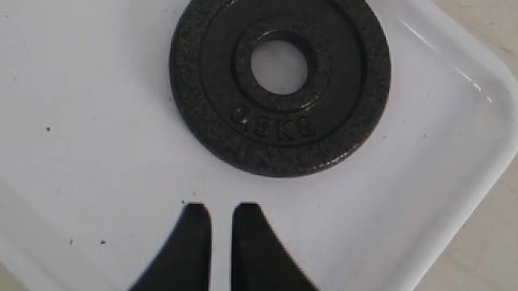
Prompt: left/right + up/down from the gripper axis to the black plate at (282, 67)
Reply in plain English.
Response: Move 2.4 cm to the right and 0.5 cm up to align with the black plate at (282, 67).

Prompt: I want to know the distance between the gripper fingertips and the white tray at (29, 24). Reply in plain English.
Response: The fingertips are 15.1 cm from the white tray at (29, 24).

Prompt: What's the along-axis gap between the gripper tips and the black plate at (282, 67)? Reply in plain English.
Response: The black plate at (282, 67): 11.7 cm.

